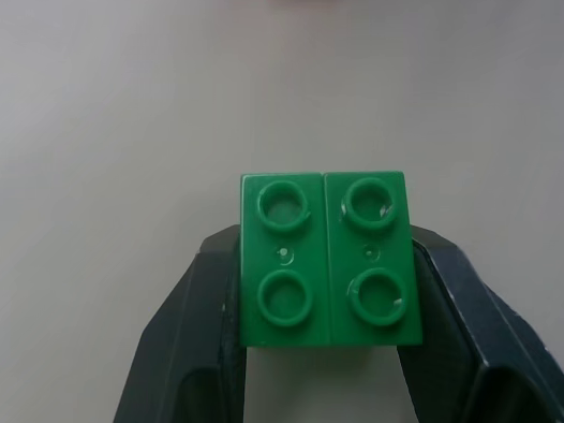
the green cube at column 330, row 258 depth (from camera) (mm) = 79
